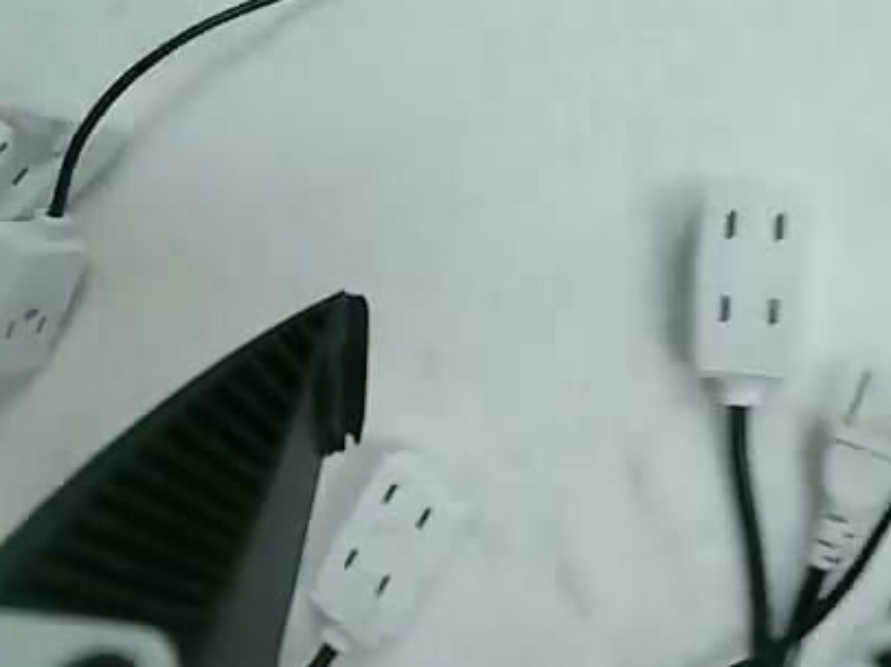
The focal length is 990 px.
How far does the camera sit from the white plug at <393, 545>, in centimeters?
30.6 centimeters from the camera.
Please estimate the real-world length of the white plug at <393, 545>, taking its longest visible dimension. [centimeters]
I'd guess 6.0 centimeters.
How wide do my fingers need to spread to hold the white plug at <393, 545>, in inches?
1.2 inches, roughly.
